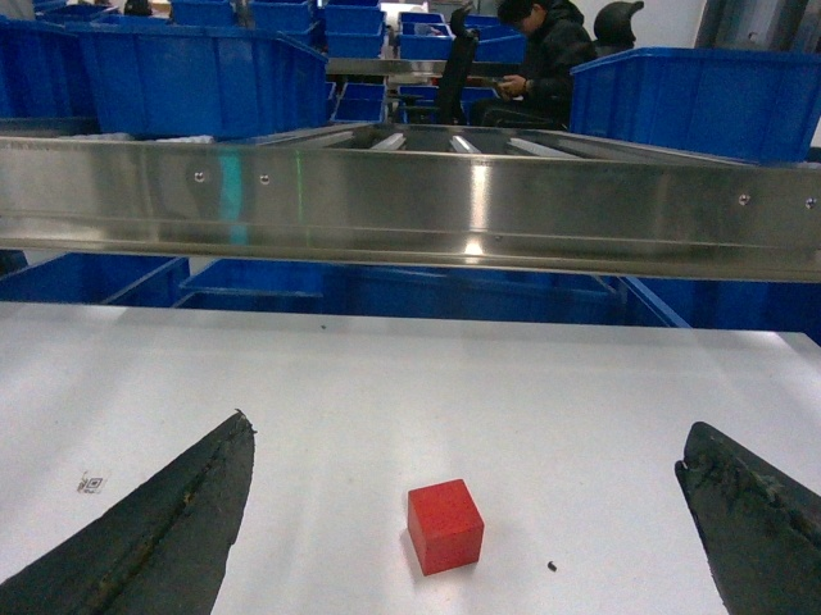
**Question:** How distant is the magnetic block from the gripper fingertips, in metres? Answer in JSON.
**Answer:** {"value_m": 0.21}

